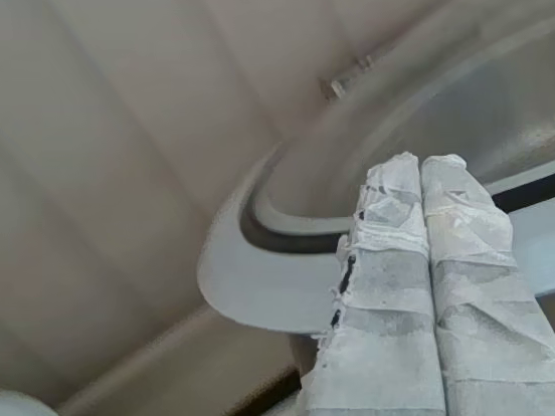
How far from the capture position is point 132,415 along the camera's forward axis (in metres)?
0.487

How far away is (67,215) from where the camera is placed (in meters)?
0.421

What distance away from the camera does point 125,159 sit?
41.8cm

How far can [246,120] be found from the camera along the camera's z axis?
0.436 metres

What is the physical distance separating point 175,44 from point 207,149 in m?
0.072

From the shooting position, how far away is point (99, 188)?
1.382 feet

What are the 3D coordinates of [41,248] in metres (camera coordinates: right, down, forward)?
(-0.143, 0.026, 0.426)

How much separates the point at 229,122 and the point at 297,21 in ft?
0.254

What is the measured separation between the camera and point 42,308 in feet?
1.459

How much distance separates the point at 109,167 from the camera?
1.366ft

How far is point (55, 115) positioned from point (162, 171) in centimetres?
7.2

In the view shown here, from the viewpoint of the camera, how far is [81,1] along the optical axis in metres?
0.367

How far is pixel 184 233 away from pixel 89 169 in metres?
0.078

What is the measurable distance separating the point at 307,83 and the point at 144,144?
11.3 centimetres

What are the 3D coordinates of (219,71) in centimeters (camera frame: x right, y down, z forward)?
(-3.4, -8.4, 41.3)

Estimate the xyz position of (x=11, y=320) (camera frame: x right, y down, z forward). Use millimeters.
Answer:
(-167, 72, 440)

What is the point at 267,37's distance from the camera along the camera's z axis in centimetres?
41.3

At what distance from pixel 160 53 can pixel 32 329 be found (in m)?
0.200
